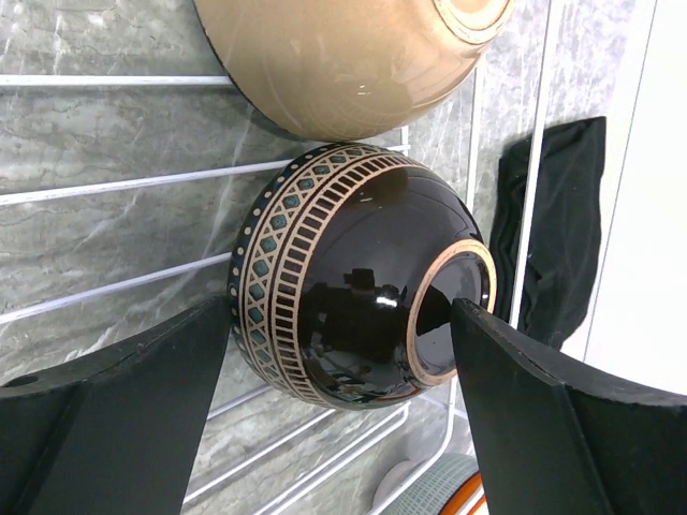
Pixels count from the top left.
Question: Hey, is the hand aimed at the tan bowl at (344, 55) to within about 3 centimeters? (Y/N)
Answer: N

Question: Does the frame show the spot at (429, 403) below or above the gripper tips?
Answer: below

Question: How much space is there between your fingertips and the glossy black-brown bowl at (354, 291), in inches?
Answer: 0.9 inches

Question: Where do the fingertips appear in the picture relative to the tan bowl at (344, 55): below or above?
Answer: below

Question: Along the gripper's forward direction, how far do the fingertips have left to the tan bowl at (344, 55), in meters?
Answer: 0.039 meters

